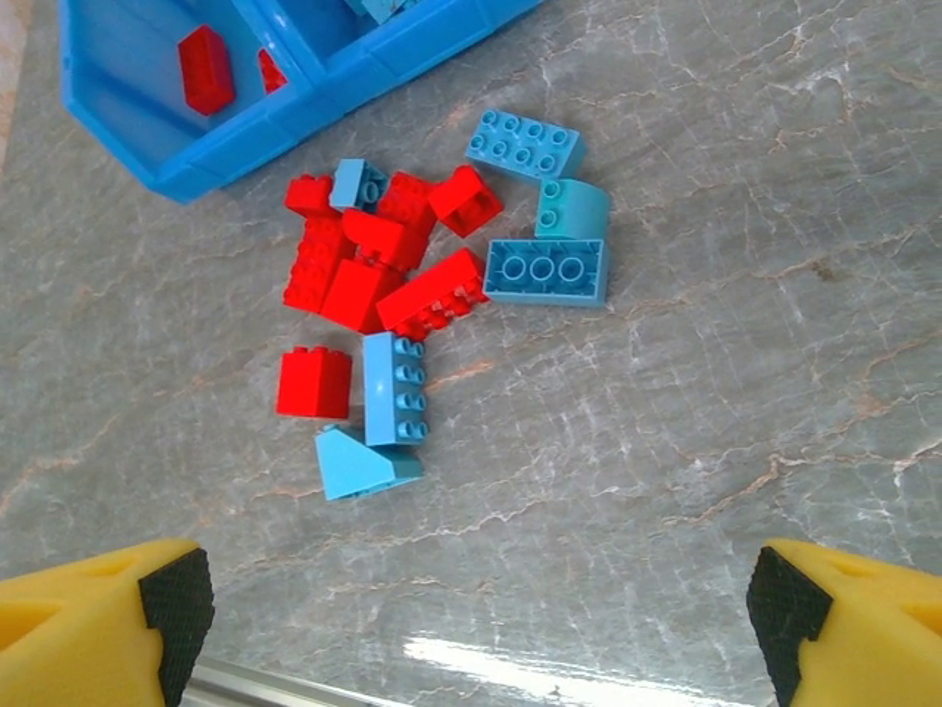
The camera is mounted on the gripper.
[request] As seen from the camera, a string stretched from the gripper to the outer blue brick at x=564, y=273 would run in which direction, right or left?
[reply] right
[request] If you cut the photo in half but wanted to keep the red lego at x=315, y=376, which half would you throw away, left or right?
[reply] right
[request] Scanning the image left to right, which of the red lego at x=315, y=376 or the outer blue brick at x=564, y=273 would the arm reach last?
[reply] the outer blue brick
